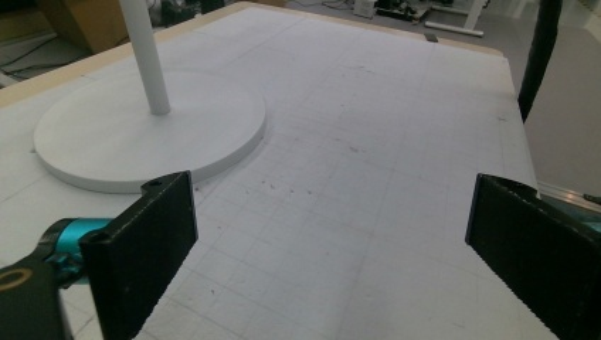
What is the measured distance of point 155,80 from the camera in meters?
0.278

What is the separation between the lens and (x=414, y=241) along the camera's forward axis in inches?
8.41

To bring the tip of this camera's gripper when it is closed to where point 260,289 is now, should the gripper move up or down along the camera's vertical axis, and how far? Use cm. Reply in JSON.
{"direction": "down", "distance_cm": 6.3}

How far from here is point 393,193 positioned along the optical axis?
25.0 cm

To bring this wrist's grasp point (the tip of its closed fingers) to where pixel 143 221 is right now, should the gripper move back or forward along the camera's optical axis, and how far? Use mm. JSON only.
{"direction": "back", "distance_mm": 42}

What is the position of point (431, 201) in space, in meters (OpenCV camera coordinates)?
(0.106, 0.026, 0.245)

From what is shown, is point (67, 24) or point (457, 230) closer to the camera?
point (457, 230)

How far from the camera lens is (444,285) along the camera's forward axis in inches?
7.40

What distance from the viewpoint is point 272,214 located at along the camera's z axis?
0.735 ft

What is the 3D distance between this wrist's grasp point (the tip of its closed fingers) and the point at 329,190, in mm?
136

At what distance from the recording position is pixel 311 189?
0.247 m

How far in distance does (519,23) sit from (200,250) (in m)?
3.566

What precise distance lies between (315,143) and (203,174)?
4.32 inches

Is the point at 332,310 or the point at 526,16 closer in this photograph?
the point at 332,310

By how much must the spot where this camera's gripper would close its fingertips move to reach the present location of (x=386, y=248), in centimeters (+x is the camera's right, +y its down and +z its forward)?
(4.8, 4.7, 9.4)

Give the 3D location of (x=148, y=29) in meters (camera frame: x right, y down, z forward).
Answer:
(-0.125, -0.117, 0.253)

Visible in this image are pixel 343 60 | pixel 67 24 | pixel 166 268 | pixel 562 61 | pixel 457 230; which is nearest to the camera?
pixel 166 268

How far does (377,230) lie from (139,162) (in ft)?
0.626

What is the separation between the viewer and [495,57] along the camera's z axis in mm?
535

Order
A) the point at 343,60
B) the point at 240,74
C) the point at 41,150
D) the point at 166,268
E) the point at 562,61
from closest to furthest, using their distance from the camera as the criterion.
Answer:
the point at 166,268 < the point at 41,150 < the point at 240,74 < the point at 343,60 < the point at 562,61

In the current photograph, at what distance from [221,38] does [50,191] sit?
381 mm

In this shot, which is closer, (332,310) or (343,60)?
(332,310)

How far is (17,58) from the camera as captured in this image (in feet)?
5.622

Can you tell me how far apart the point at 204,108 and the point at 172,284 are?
0.190 m

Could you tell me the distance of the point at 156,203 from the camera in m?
0.076

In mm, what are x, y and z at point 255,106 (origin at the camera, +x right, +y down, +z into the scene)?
(-45, -65, 322)

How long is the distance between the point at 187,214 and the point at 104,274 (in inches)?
1.34
